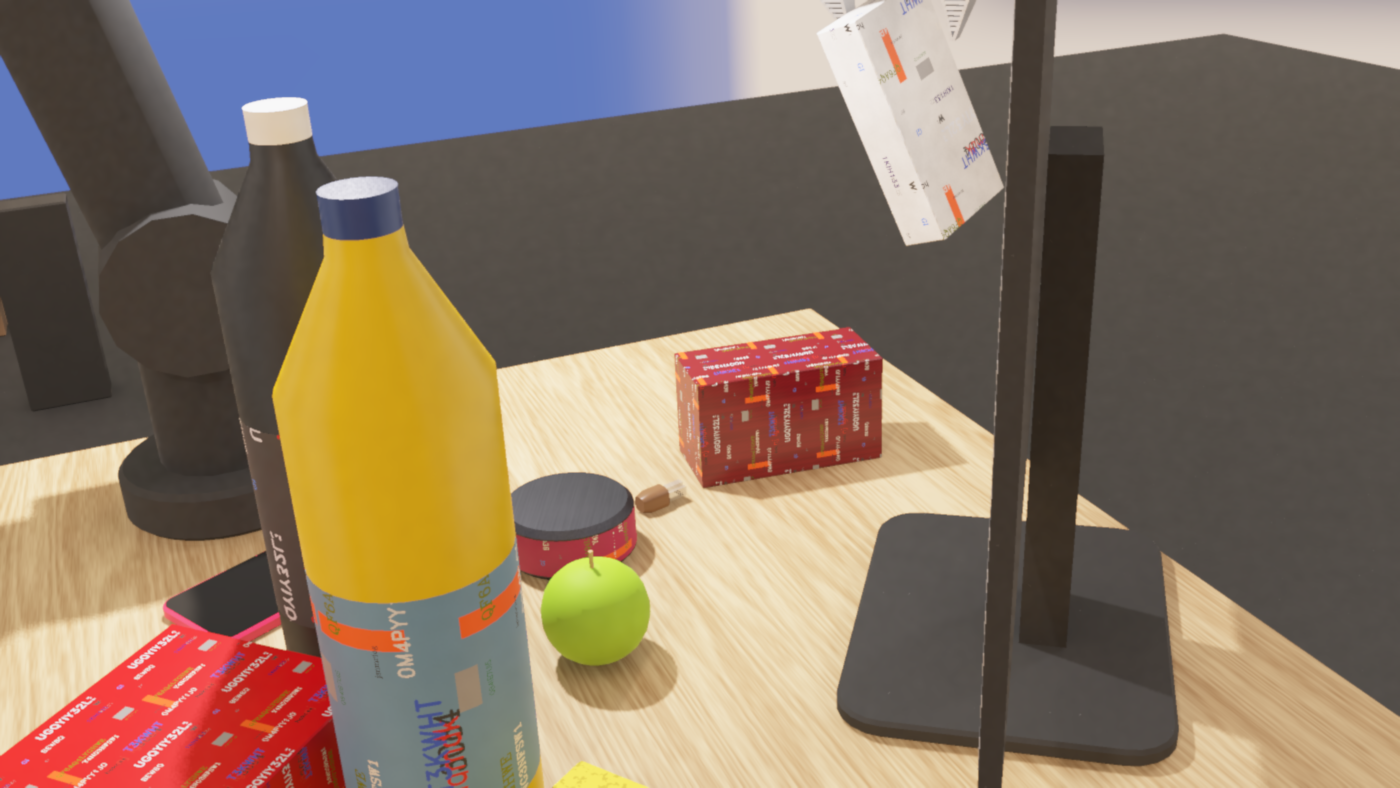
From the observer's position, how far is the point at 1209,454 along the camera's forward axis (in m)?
2.608

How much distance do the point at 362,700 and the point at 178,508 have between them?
15.30 inches

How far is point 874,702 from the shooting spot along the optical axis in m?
0.707

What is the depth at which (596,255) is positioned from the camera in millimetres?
3853

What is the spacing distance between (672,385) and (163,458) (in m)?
0.387

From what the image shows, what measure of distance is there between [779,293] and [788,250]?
0.342 m

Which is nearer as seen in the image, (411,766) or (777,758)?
(411,766)

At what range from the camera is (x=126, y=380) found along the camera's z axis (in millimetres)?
3177

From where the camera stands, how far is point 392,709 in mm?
566

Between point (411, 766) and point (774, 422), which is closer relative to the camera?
point (411, 766)

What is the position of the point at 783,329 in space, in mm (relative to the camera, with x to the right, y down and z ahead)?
(73, -56, 1208)

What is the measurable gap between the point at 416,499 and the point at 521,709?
125 mm

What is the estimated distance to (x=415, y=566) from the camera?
539 millimetres

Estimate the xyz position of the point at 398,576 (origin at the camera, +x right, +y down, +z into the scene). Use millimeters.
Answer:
(-118, 71, 539)

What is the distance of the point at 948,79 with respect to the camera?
3.501 ft

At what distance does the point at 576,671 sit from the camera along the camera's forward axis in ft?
2.493

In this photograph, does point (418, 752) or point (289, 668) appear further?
point (289, 668)
